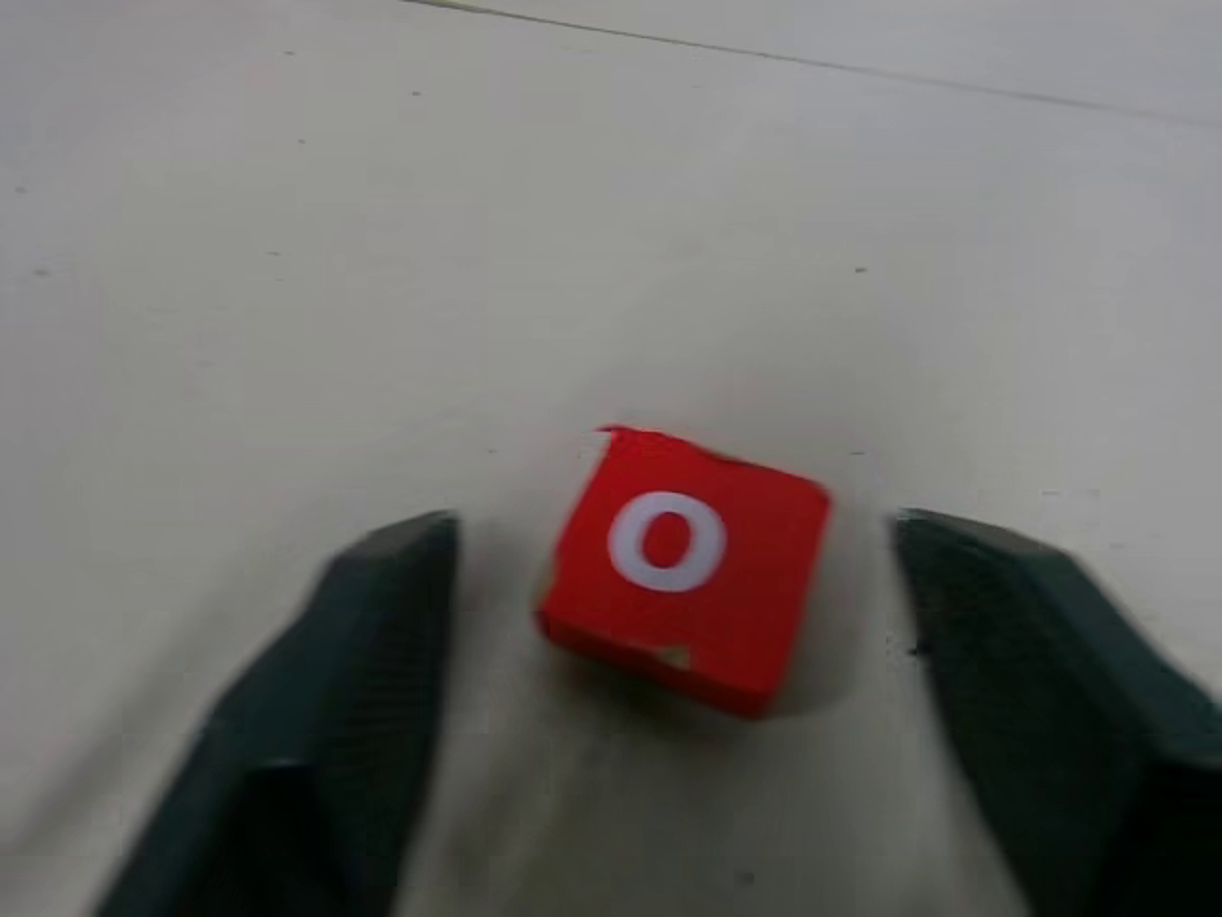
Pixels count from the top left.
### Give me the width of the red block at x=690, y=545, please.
Somewhere near 2.8 centimetres.

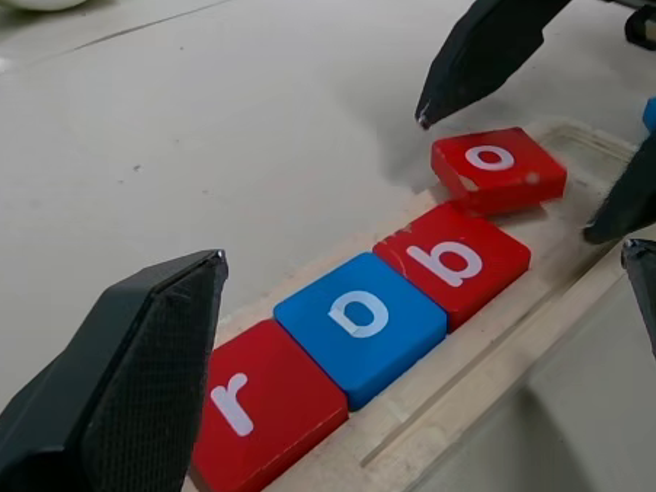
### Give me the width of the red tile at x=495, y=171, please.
Somewhere near 3.5 centimetres.

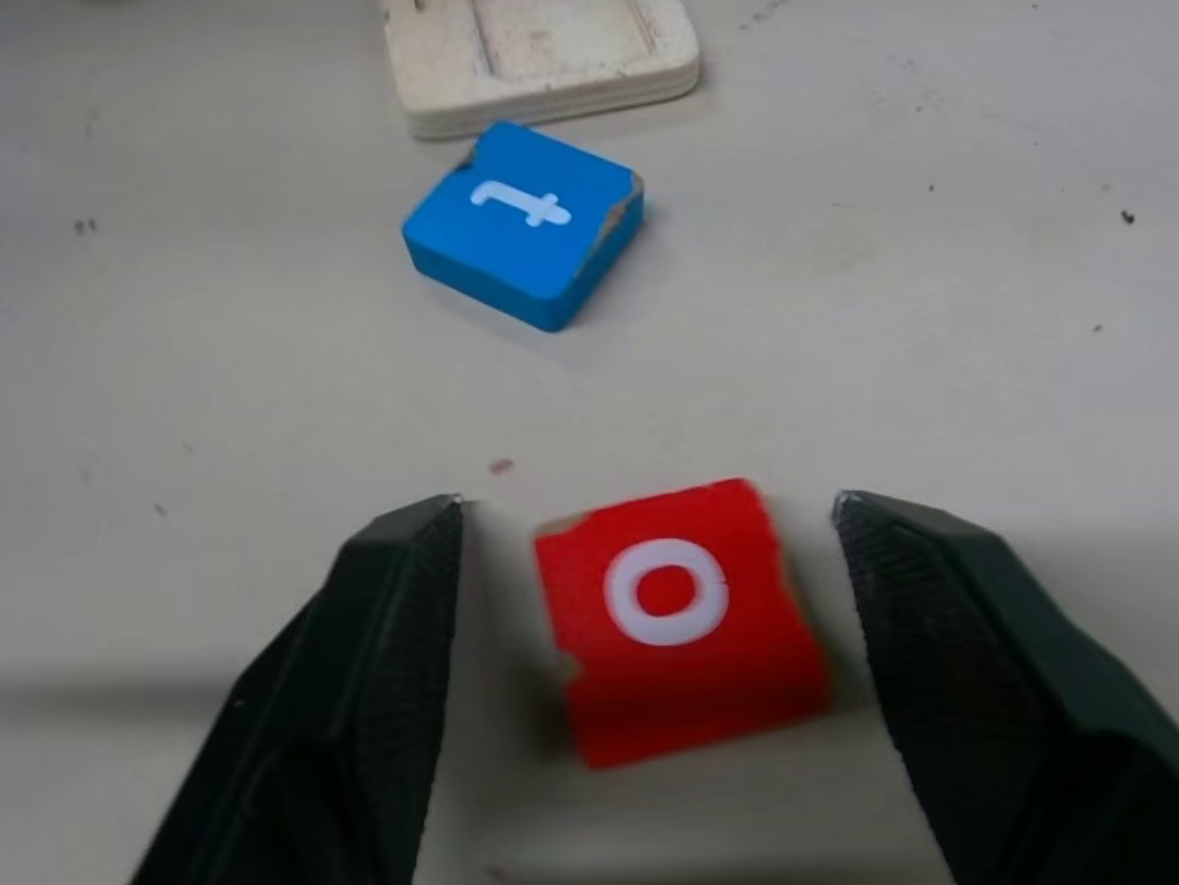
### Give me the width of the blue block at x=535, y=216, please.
Somewhere near 3.2 centimetres.

